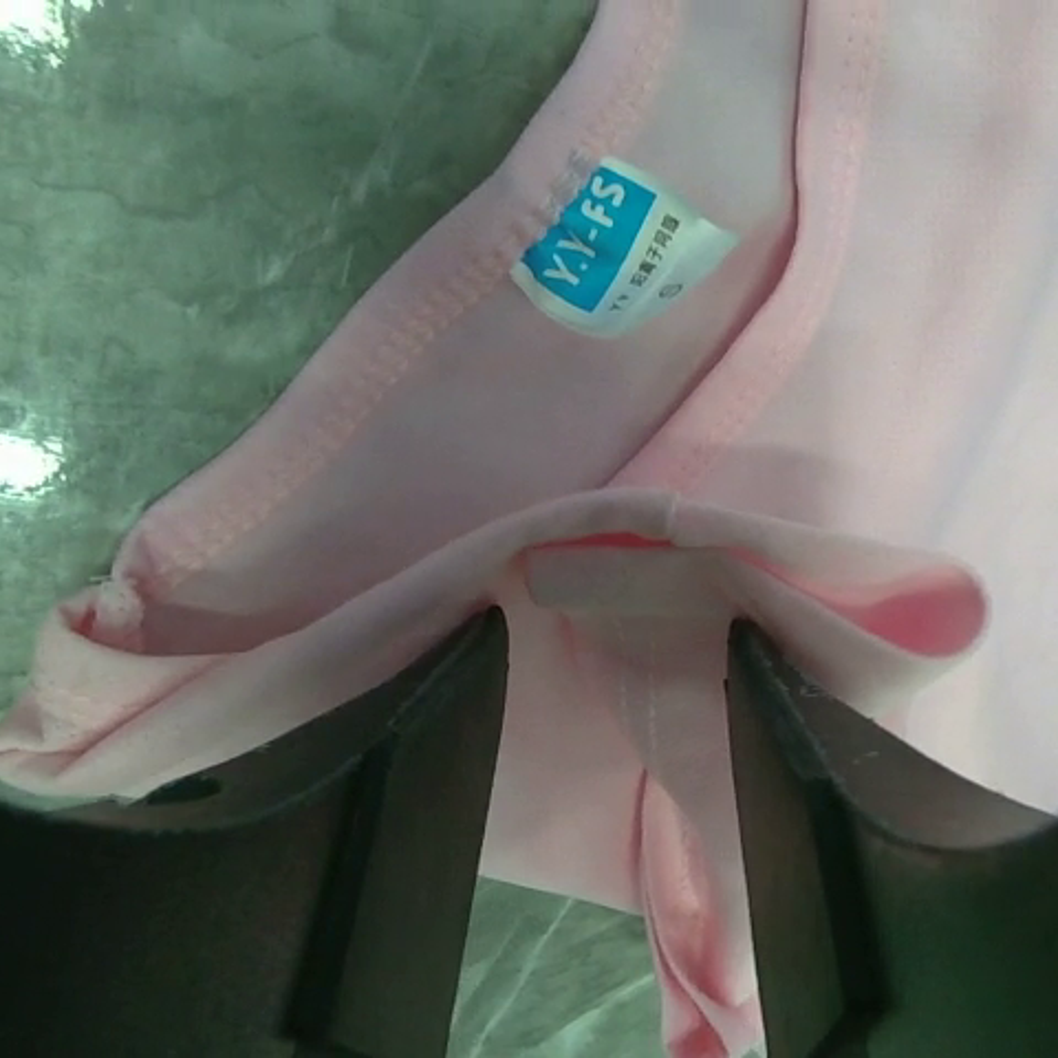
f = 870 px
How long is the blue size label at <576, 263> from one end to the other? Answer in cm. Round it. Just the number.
2

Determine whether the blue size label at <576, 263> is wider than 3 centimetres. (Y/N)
N

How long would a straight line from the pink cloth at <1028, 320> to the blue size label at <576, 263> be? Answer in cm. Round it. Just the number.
11

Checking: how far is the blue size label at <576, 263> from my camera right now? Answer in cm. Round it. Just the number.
13

